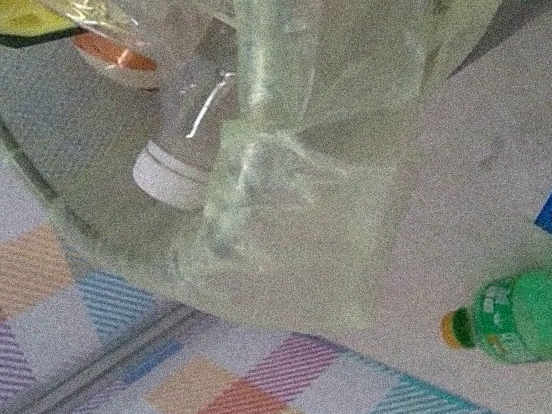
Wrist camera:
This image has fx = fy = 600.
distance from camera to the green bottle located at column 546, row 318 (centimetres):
38.2
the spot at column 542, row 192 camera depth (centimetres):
33.7
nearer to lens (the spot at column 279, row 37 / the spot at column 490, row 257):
spot at column 279, row 37
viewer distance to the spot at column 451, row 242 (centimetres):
48.9
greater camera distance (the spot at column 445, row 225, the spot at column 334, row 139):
spot at column 445, row 225
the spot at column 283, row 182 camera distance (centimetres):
12.8
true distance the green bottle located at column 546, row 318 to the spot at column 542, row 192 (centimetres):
9.4
